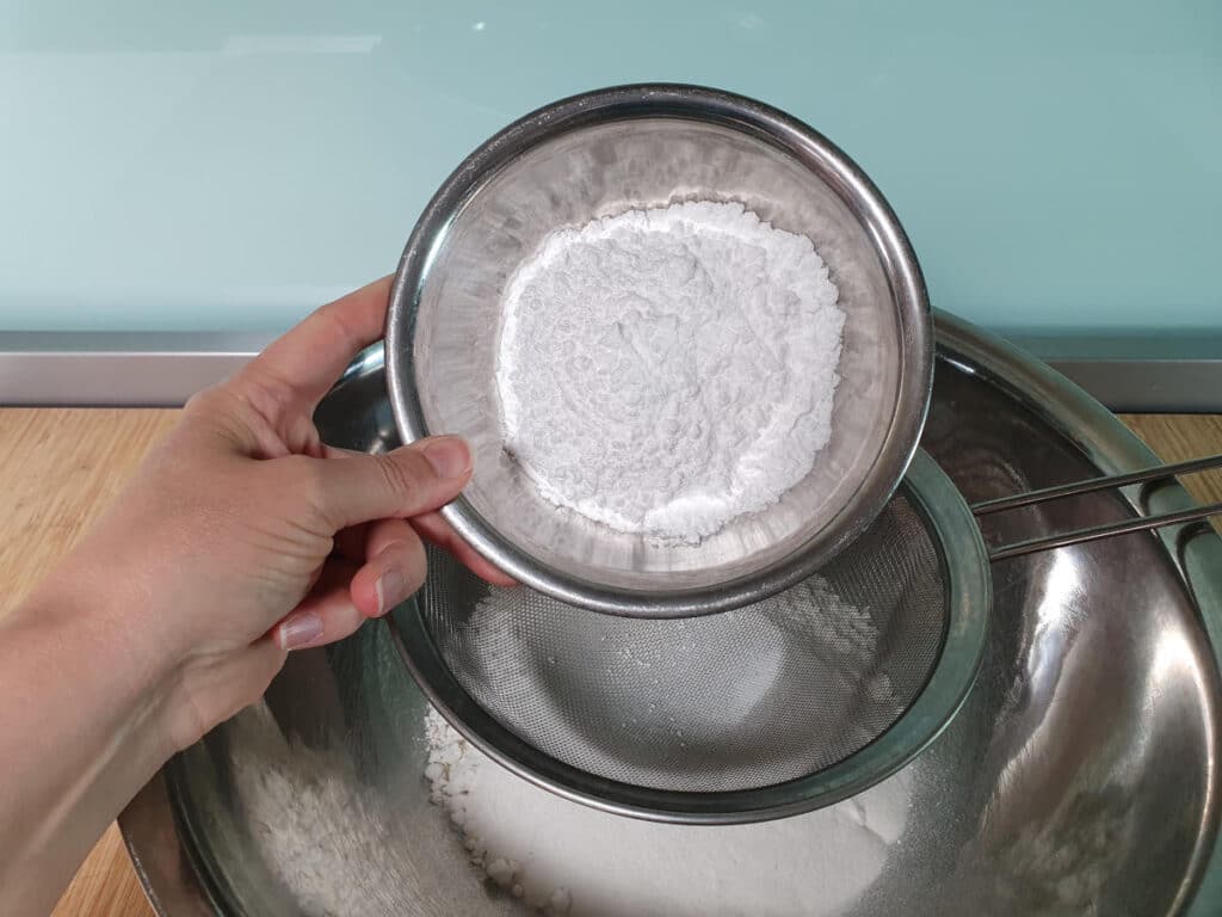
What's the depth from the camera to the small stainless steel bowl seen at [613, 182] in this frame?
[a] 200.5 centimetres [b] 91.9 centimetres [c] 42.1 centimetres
c

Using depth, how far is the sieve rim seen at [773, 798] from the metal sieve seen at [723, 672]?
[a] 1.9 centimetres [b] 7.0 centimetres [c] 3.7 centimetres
b

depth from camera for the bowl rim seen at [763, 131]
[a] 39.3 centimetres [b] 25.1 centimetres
a

